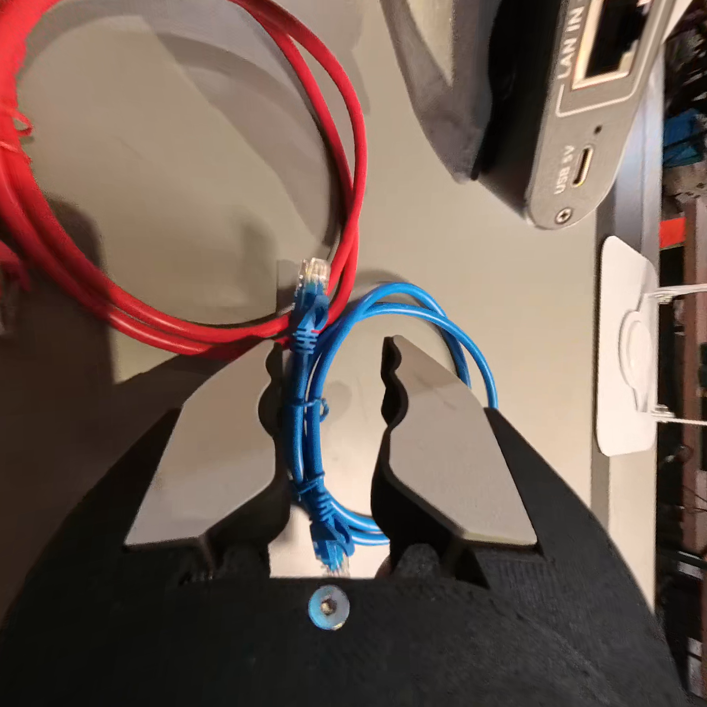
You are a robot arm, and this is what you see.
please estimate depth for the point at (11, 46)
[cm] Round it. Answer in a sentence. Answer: I'd say 9cm.
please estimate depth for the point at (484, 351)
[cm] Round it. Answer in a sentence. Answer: I'd say 25cm.
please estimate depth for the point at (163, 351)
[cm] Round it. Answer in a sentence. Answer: I'd say 13cm.
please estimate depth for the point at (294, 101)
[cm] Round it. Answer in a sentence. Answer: I'd say 17cm.
